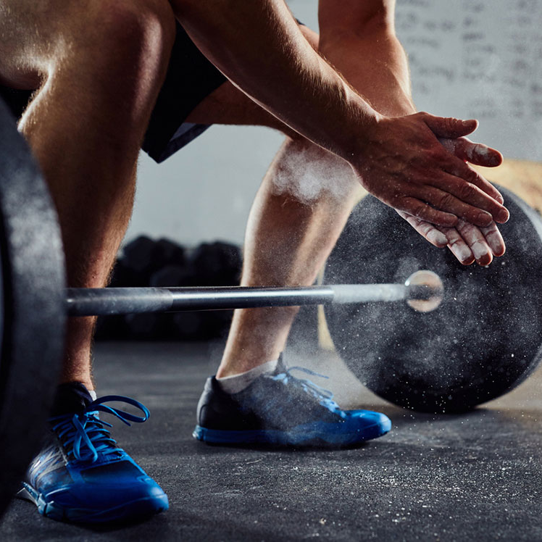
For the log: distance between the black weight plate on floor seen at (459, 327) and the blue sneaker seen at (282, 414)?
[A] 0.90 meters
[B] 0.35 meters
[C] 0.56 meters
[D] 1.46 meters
[B]
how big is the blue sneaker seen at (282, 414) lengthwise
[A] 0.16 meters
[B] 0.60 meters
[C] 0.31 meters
[C]
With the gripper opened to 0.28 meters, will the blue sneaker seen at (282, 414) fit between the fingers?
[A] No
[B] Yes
[B]
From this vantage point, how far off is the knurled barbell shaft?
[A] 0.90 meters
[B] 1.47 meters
[B]
